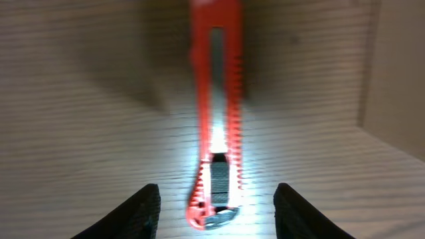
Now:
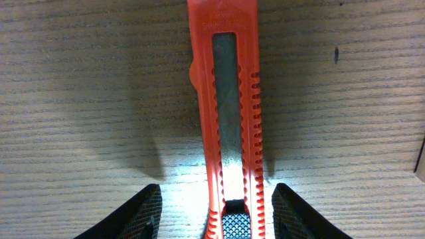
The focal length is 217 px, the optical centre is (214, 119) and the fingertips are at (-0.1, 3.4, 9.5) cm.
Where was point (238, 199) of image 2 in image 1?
[223, 152]
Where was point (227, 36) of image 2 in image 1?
[218, 30]
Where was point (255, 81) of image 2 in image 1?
[237, 62]
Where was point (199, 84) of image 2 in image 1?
[196, 65]
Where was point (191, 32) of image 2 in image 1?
[192, 27]
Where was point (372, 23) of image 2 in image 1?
[318, 17]
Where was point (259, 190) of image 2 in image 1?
[238, 145]
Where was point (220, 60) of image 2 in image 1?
[213, 46]
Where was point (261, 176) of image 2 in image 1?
[239, 134]
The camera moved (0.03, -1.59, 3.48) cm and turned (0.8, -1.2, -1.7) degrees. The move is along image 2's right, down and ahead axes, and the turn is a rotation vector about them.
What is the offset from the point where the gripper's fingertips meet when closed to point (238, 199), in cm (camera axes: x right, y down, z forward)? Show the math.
Match in image 1: (223, 152)
Lens distortion: small
Corrected for the turn = (223, 152) rotated by (-0.8, 1.2, 1.7) degrees = (227, 155)
Shift in y = 155 − 199 = -44 px
Pixels from centre = 155 − 119 = 36 px
Depth = (focal length × move down − pixels from centre × move ahead) / shift = (217 × (-1.59) − 36 × 3.48) / (-44) = (-345.03 − 125.28) / (-44) = -470.31 / (-44) = 10.7 cm
Right of the camera = (x − centre x) × depth / focal length = (238 − 214) × 10.7 / 217 = 1.2 cm
Down from the camera = (y − centre y) × depth / focal length = (199 − 119) × 10.7 / 217 = 3.9 cm
From the fingertips = (right, down, depth) − fingertips = (1.2, 3.9, 10.7) − (-0.1, 3.4, 9.5) = (1.3, 0.5, 1.2) cm
Between the fingers? maybe
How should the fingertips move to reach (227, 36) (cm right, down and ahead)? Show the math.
Match in image 1: (218, 30)
Lens distortion: small
Corrected for the turn = (218, 30) rotated by (-0.8, 1.2, 1.7) degrees = (225, 34)
Shift in x = 225 − 227 = -2 px, too small to triangulate
Estimated depth ≈ 7.5 cm
Right of the camera = (x − centre x) × depth / focal length = (227 − 214) × 7.5 / 217 = 0.4 cm
Down from the camera = (y − centre y) × depth / focal length = (36 − 119) × 7.5 / 217 = -2.9 cm
From the fingertips = (right, down, depth) − fingertips = (0.4, -2.9, 7.5) − (-0.1, 3.4, 9.5) = (0.5, -6.3, -2.0) cm
Between the fingers? no
